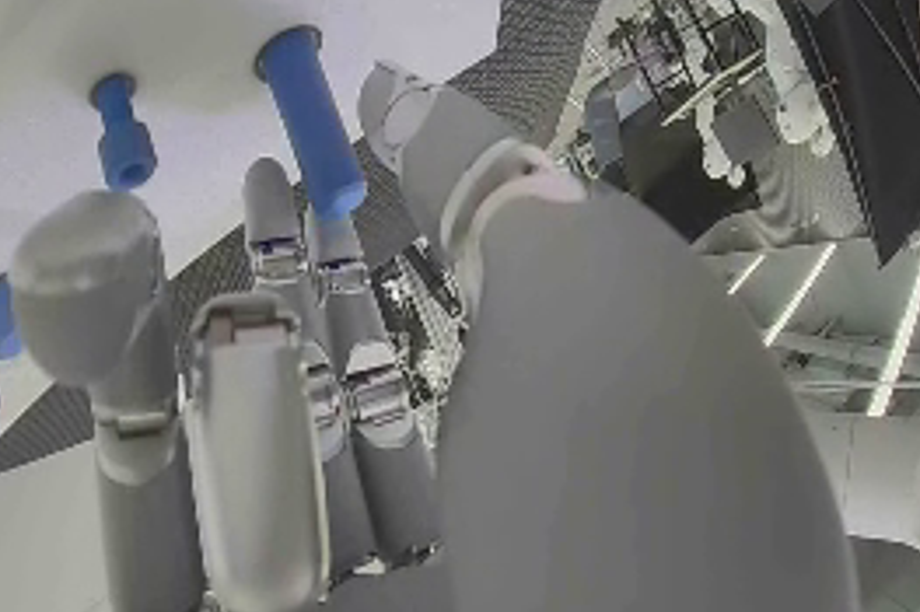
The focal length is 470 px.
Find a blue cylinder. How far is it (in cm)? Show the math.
Pixel: (327, 162)
Opposite edges: (282, 32), (338, 216)
Size in pixels = sqrt((338 - 282)**2 + (216 - 32)**2) = 192 px
Actual size ~ 4.7 cm
Distance = focal length * actual size / size in pixels = 470 * 4.7 / 192 = 11.5 cm
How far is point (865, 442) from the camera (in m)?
0.332
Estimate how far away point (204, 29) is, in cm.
10.1
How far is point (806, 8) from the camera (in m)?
1.535
